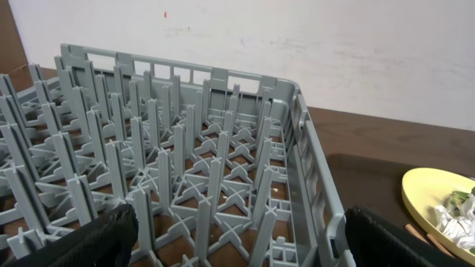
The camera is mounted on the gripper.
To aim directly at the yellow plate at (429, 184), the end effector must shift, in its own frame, down.
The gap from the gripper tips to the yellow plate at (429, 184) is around 17.0 in.
